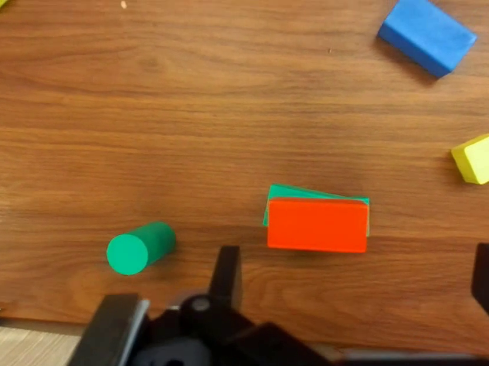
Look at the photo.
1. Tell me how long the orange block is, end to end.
My estimate is 6.1 centimeters.
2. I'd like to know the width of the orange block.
Something like 3.3 centimeters.
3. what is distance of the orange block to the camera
I'd estimate 27.0 centimeters.
